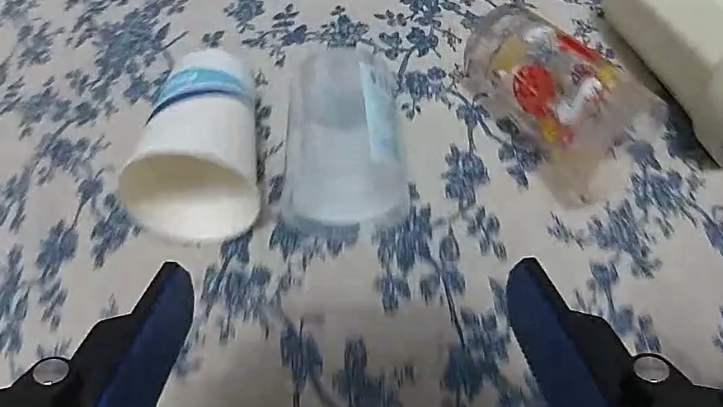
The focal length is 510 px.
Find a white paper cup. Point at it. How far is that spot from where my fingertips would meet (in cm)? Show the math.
Where the fingertips would meet: at (349, 267), depth ≈ 13.1 cm
White paper cup: at (188, 179), depth ≈ 23.0 cm
Ahead = object depth − fingertip depth = 23.0 − 13.1 = 9.9 cm
Right of the fingertips ≈ -7.6 cm
Down from the fingertips ≈ -1.4 cm
Total distance = √(ahead² + right² + down²) = √(9.9² + (-7.6)² + (-1.4)²) = 12.6 cm
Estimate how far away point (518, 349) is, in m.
0.206
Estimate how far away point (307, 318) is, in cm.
22.5
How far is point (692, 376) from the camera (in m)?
0.183
